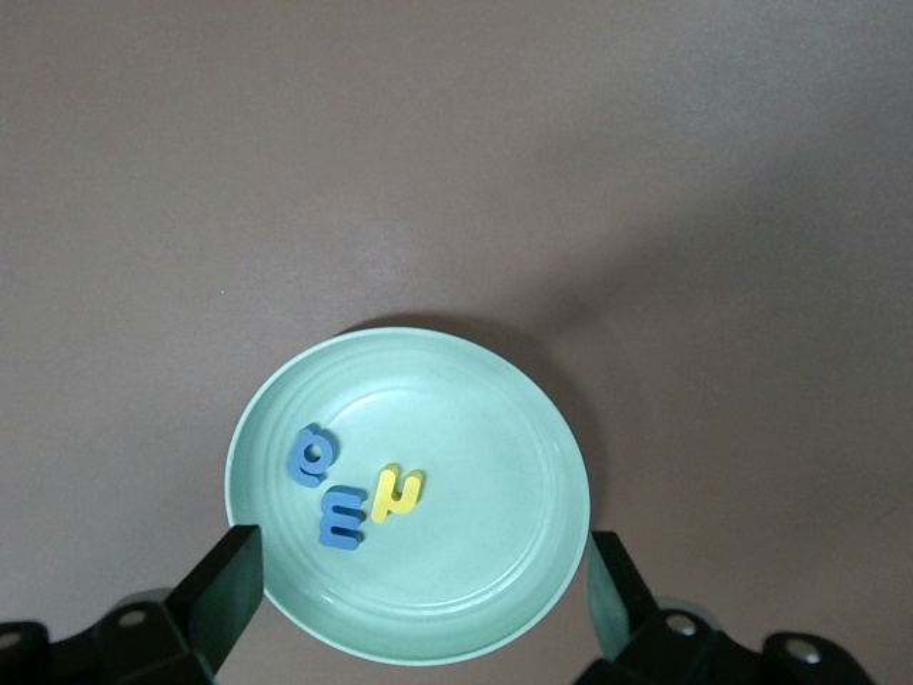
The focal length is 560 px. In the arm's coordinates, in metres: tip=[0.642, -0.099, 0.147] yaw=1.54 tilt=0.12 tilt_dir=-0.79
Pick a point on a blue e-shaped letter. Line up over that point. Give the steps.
Blue e-shaped letter: pixel (344, 518)
Spot straight below the gripper: (464, 414)
Offset right in the image: about -0.071 m
Offset up in the image: about -0.063 m
Image right, in the arm's axes = (cos(yaw), sin(yaw)) = (cos(1.54), sin(1.54)) = (0.031, 1.000)
Image up, in the arm's axes = (-sin(yaw), cos(yaw)) = (-1.000, 0.031)
Move = offset right * image right + offset up * image up = -0.071 * (0.031, 1.000) + (-0.063) * (-1.000, 0.031) = (0.061, -0.073) m
Target = tip + move = (0.642, -0.099) + (0.061, -0.073) = (0.703, -0.172) m
Distance to move = sqrt(0.061^2 + (-0.073)^2) = 0.095 m
Lined up before moving (within 0.02 m)? 0.095 >= 0.02, so no
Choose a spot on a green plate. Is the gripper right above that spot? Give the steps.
Green plate: pixel (485, 585)
Spot straight below the gripper: (464, 414)
Offset right in the image: about 0.010 m
Offset up in the image: about -0.105 m
Image right, in the arm's axes = (cos(yaw), sin(yaw)) = (cos(1.54), sin(1.54)) = (0.031, 1.000)
Image up, in the arm's axes = (-sin(yaw), cos(yaw)) = (-1.000, 0.031)
Move = offset right * image right + offset up * image up = 0.010 * (0.031, 1.000) + (-0.105) * (-1.000, 0.031) = (0.105, 0.007) m
Target = tip + move = (0.642, -0.099) + (0.105, 0.007) = (0.747, -0.092) m
Distance to move = sqrt(0.105^2 + 0.007^2) = 0.105 m
Lined up (within 0.02 m)? 0.105 >= 0.02, so no
